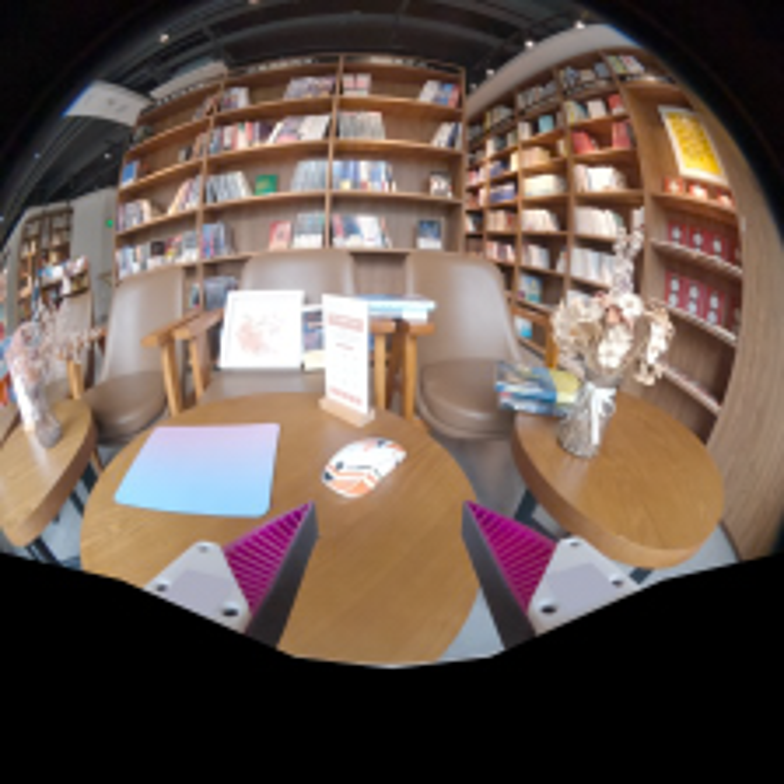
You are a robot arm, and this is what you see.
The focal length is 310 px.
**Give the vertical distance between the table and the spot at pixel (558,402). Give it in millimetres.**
It's 24 mm up.

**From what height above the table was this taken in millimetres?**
It's 292 mm up.

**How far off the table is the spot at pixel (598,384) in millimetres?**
It's 135 mm up.

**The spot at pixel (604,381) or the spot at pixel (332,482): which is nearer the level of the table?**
It's the spot at pixel (332,482).

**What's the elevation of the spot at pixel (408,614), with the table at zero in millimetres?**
It's 0 mm up.

